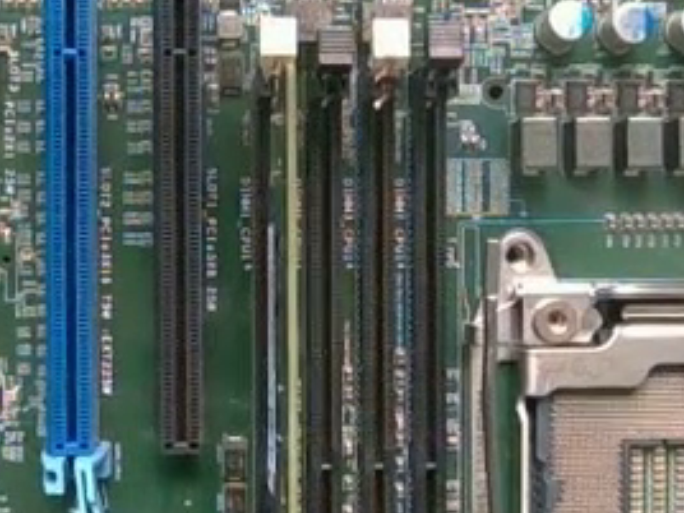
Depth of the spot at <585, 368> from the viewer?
roughly 20.2 centimeters
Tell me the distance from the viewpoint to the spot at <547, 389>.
roughly 20.1 centimeters
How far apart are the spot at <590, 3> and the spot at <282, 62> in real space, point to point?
roughly 6.7 centimeters
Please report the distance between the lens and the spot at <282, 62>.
roughly 18.0 centimeters
